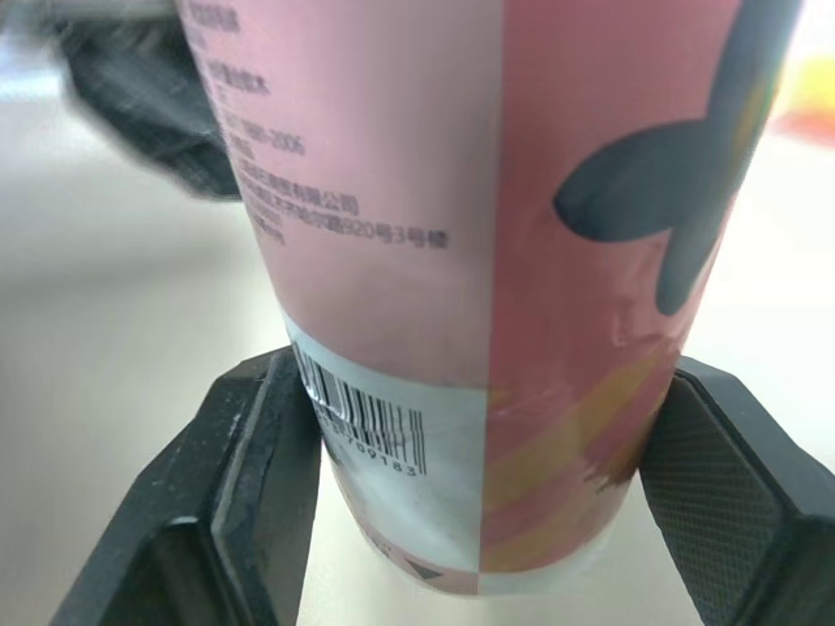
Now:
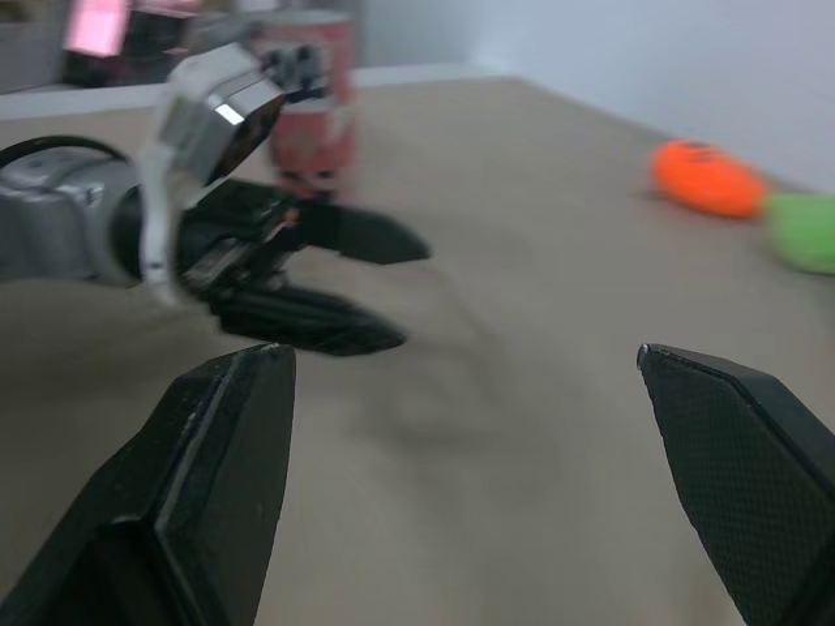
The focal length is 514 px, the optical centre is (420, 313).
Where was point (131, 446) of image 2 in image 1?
on the gripper
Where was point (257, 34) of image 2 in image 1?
out of view
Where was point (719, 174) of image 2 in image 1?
out of view
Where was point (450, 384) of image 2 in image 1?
hidden
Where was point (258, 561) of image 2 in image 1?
on the gripper
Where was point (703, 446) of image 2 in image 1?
on the gripper
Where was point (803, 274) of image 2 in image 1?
out of view
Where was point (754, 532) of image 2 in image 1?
on the gripper
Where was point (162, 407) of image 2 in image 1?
on the gripper
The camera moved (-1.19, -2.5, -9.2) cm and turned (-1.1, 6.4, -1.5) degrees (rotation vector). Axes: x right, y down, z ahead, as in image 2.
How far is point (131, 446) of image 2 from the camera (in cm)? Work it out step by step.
In image 1: it moves with the camera, so can't triangulate
Depth by eye ≈ 6.2 cm
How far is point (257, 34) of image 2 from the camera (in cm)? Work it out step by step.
In image 1: out of view, so can't triangulate
Depth by eye ≈ 31.4 cm
